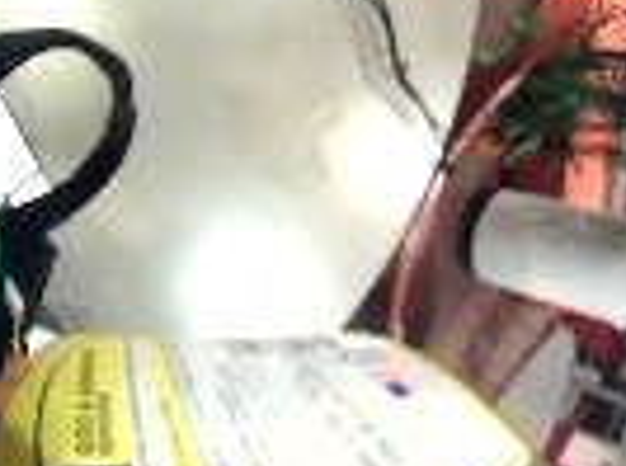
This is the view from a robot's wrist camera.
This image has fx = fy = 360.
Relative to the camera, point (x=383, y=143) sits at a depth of 0.298 meters.
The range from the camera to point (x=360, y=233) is 0.313 meters.
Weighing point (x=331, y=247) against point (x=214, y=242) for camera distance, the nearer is point (x=214, y=242).
